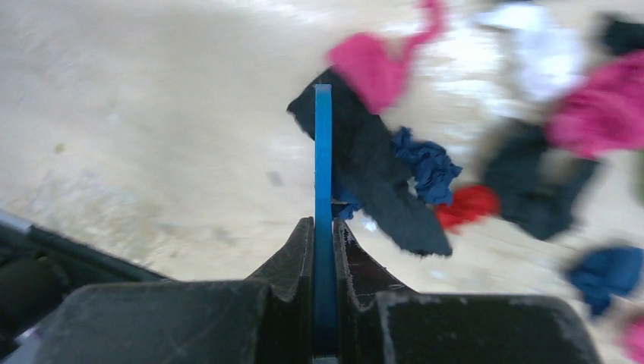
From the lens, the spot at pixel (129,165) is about 28.5 cm away.
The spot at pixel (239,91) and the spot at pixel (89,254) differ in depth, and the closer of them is the spot at pixel (239,91).
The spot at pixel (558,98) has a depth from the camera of 20.4 cm.
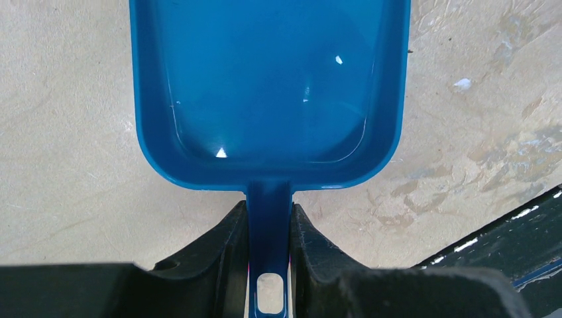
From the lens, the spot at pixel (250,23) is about 13.3 cm away.
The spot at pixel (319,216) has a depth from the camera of 19.7 cm.
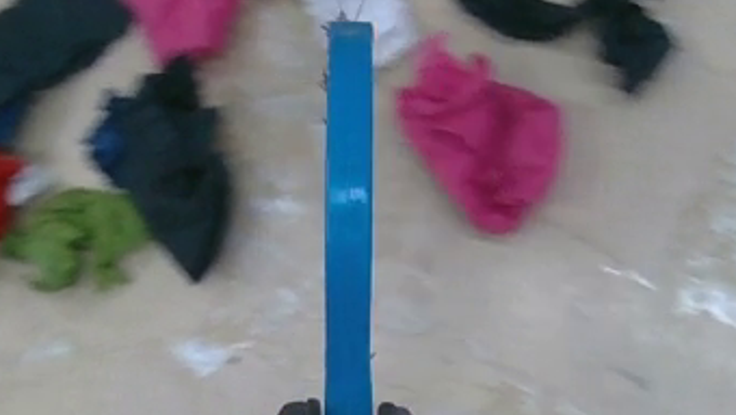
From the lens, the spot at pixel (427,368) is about 36.2 cm away.
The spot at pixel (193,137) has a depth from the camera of 37.3 cm.
